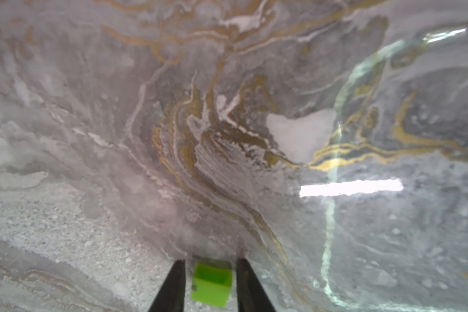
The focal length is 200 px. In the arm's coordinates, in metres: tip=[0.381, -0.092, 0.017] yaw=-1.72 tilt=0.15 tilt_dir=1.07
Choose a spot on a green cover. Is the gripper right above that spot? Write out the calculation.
Green cover: pixel (212, 284)
Spot straight below the gripper: (211, 268)
Error right in the image ≈ 0.001 m
Error up in the image ≈ -0.006 m
Image right, in the arm's axes = (cos(yaw), sin(yaw)) = (cos(-1.72), sin(-1.72)) = (-0.149, -0.989)
Image up, in the arm's axes = (-sin(yaw), cos(yaw)) = (0.989, -0.149)
Move = error right · image right + error up · image up = 0.001 · (-0.149, -0.989) + (-0.006) · (0.989, -0.149) = (-0.006, 0.000) m
Target = tip + move = (0.381, -0.092) + (-0.006, 0.000) = (0.375, -0.092) m
Length of the move = √((-0.006)² + 0.000²) = 0.006 m
Lined up (within 0.02 m)? 0.006 < 0.02, so yes
